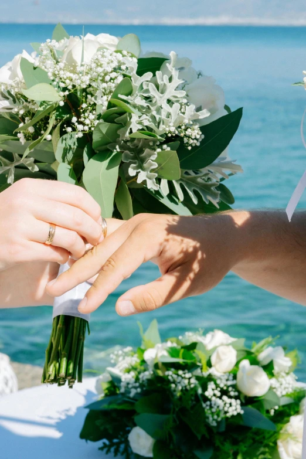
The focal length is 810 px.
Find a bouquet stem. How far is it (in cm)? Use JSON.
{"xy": [65, 351], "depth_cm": 87.7}
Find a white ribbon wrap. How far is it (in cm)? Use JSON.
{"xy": [71, 299], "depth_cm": 87.4}
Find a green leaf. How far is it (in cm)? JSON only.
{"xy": [102, 179], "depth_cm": 87.3}
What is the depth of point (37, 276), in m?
1.025
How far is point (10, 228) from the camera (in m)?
0.793
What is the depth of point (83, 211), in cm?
82.4
